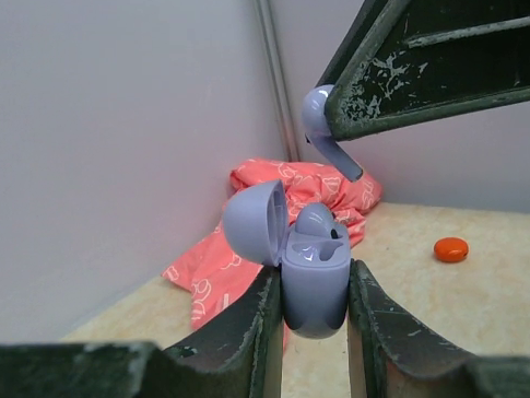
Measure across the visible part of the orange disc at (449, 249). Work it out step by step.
Real span: about 4.7 cm
Edge pixels: (434, 249), (468, 249)
Span in the image = 468 - 434 = 34 px
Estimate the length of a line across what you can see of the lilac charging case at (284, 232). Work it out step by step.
Real span: about 4.7 cm
Edge pixels: (252, 187), (344, 315)
Span in the image = sqrt((344 - 252)^2 + (315 - 187)^2) = 158 px
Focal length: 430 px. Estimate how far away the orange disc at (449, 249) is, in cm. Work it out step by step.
Depth = focal length * real span / span in the image = 430 * 4.7 / 34 = 59.4 cm
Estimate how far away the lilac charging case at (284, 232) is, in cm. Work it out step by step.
Depth = focal length * real span / span in the image = 430 * 4.7 / 158 = 12.8 cm
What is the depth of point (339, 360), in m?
0.475
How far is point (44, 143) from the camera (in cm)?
57.8
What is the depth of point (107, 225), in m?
0.664
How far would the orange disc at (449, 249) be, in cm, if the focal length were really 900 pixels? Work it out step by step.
Depth = focal length * real span / span in the image = 900 * 4.7 / 34 = 124.4 cm
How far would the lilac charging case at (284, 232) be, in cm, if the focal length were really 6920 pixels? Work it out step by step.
Depth = focal length * real span / span in the image = 6920 * 4.7 / 158 = 205.8 cm
